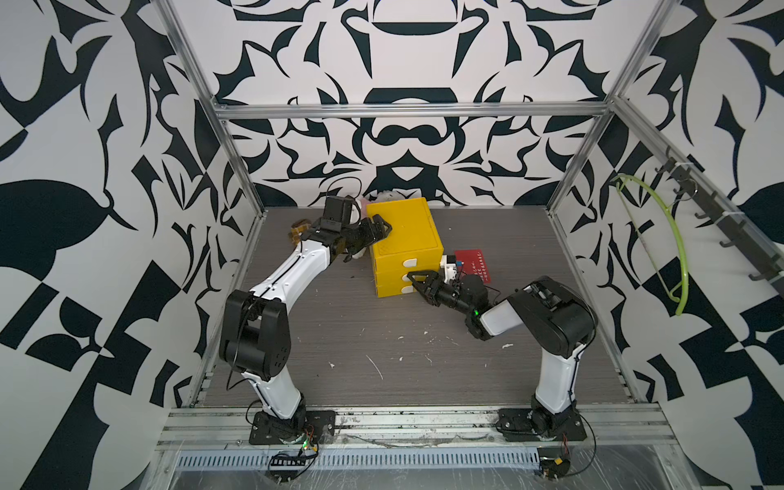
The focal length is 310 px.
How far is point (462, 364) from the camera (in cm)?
85.6
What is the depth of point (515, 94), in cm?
92.8
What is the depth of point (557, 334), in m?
0.508
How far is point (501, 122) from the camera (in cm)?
100.5
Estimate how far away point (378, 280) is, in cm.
89.8
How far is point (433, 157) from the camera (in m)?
1.099
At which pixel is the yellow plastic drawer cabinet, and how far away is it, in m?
(413, 243), 0.842 m
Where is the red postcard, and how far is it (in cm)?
(473, 262), 106.3 cm
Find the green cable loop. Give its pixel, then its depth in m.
(682, 299), 0.674 m
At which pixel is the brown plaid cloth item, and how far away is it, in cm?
(295, 233), 112.6 cm
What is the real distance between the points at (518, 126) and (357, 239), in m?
0.671
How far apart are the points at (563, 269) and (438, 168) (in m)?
0.562
